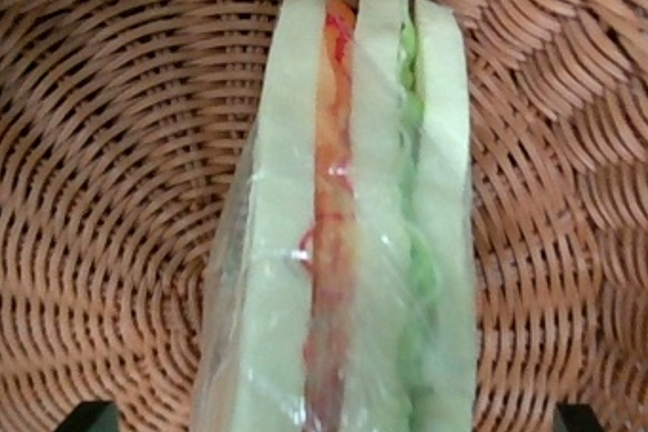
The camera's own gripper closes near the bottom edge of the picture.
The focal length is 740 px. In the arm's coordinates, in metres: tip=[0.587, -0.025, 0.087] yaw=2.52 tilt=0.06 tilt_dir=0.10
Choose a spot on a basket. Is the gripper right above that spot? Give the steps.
Basket: pixel (25, 44)
Going straight down, the gripper lands at: (341, 413)
Error right in the image ≈ -0.100 m
Error up in the image ≈ 0.080 m
Image right, in the arm's axes = (cos(yaw), sin(yaw)) = (cos(2.52), sin(2.52)) = (-0.813, 0.582)
Image up, in the arm's axes = (-sin(yaw), cos(yaw)) = (-0.582, -0.813)
Move = error right × image right + error up × image up = -0.100 × (-0.813, 0.582) + 0.080 × (-0.582, -0.813) = (0.035, -0.123) m
Goal = tip + move = (0.587, -0.025) + (0.035, -0.123) = (0.622, -0.148) m
Length of the move = √(0.035² + (-0.123)²) = 0.128 m
Lined up (within 0.02 m)? 0.128 ≥ 0.02, so no
